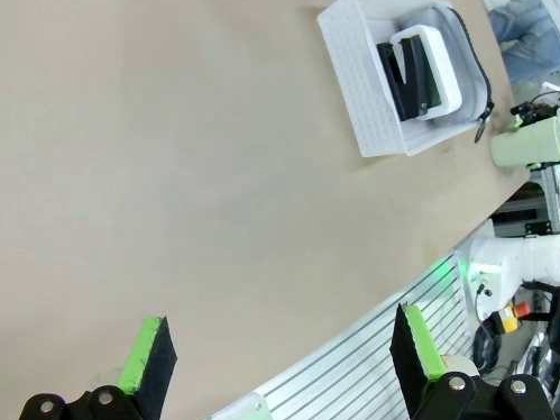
Along the camera's viewing axis, the surface at column 443, row 146 is 649 millimeters out.
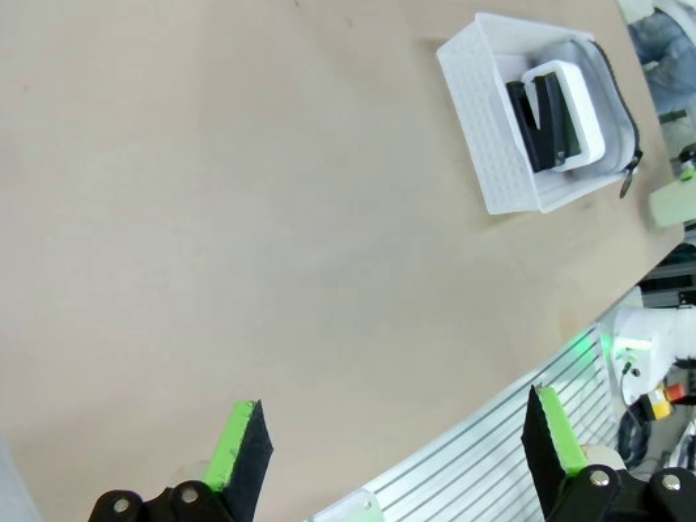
Along the camera's viewing axis, the surface at column 192, row 348 is 321 millimeters out.
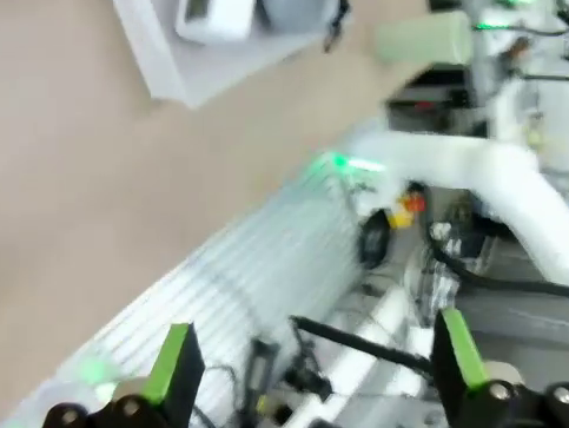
Along the camera's viewing axis, the surface at column 99, row 176 is 396 millimeters out.
